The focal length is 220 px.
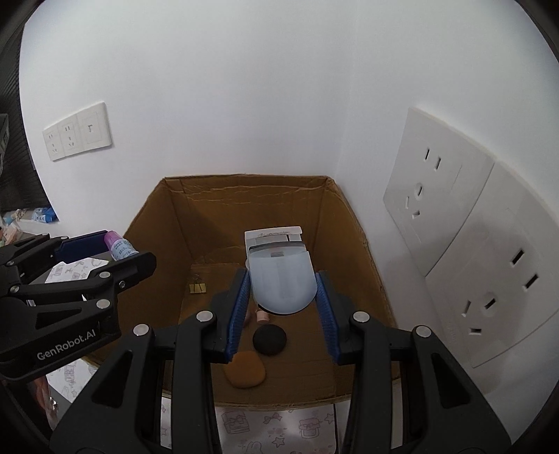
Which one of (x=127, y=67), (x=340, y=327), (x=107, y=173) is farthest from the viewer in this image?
(x=107, y=173)

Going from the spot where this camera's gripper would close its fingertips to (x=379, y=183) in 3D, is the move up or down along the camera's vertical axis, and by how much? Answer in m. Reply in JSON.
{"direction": "up", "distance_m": 0.073}

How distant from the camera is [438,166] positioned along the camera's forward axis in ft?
0.327

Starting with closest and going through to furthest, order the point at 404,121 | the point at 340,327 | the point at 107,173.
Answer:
the point at 340,327 < the point at 404,121 < the point at 107,173

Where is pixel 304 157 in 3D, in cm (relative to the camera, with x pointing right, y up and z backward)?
(3.7, 10.1, -33.0)

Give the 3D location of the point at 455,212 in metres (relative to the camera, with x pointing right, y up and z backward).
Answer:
(0.093, 0.005, -0.087)

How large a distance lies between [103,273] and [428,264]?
0.624 ft

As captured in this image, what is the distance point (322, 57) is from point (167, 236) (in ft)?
1.197

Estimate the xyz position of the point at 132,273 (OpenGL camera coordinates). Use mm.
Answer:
(-91, -32, -107)

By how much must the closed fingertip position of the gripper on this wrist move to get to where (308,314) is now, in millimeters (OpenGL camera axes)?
(49, -133, -233)

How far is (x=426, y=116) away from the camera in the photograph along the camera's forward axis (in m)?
0.104

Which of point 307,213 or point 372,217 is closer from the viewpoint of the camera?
point 372,217

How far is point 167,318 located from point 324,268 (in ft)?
0.926

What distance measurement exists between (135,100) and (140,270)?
0.976 feet

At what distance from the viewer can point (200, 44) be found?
0.207 m

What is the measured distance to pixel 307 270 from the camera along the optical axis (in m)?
0.121

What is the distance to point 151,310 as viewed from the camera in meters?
0.250

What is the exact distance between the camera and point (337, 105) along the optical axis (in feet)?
0.897

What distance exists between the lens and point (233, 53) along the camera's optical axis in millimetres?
222

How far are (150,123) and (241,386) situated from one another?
1.433 feet

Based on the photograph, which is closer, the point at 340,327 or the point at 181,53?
the point at 340,327

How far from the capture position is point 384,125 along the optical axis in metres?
0.169

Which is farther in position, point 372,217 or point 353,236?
point 353,236

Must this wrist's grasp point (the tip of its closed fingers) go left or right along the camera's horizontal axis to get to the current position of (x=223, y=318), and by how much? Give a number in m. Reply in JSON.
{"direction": "left", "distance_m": 0.024}

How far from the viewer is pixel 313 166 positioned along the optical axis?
0.340m

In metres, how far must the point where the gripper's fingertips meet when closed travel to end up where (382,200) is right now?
0.124

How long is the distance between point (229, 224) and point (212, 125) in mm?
177
